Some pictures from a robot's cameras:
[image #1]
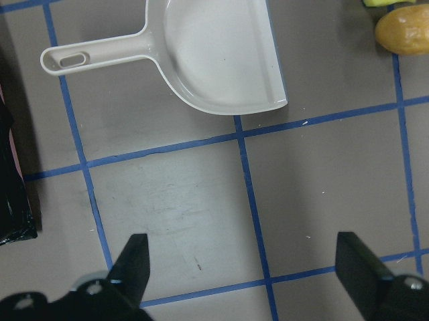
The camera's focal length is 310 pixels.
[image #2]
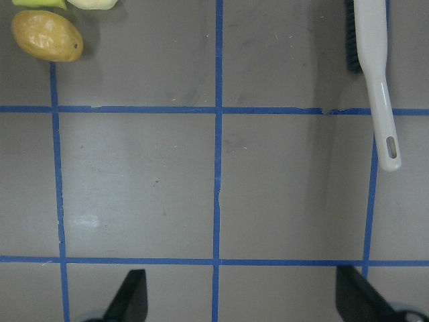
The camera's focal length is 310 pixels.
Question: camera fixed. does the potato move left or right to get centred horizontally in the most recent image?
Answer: right

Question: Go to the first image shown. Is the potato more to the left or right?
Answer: right

